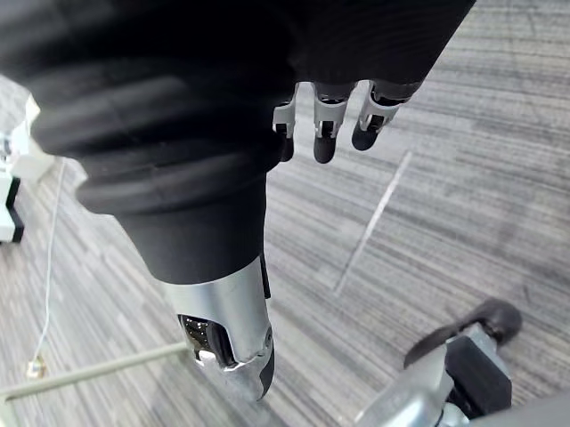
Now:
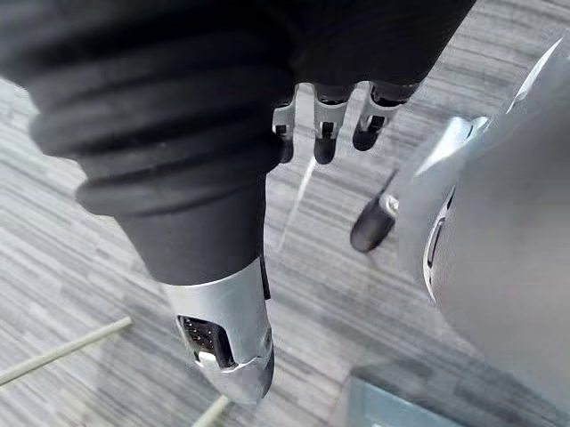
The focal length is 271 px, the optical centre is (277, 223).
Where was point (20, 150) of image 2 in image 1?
hidden
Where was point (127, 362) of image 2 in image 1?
[180, 387]
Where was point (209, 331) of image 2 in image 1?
on the gripper
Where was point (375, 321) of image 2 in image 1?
hidden
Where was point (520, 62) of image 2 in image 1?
out of view
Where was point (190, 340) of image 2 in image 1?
on the gripper
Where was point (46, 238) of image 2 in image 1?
[139, 256]
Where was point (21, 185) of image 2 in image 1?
hidden
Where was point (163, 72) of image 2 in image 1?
on the gripper
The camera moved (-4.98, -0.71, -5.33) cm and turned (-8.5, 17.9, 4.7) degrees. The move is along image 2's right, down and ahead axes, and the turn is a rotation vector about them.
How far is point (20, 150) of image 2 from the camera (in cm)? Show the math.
In image 1: hidden, so can't triangulate
Depth by eye ≈ 86.4 cm
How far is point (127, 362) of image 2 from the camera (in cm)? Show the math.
In image 1: (180, 387)
Lens distortion: small
With the camera's turn undone = (180, 387) rotated by (8.5, -17.9, -4.7) degrees = (97, 369)
Disparity in x = 97 - 127 = -30 px
Pixels from centre = 97 - 277 = -180 px
Depth = (focal length × move right - pixels from centre × move ahead) / disparity = (271 × (-4.98) - (-180) × (-5.33)) / (-30) = (-1349.58 - 959.4) / (-30) = -2308.98 / (-30) = 77.0 cm
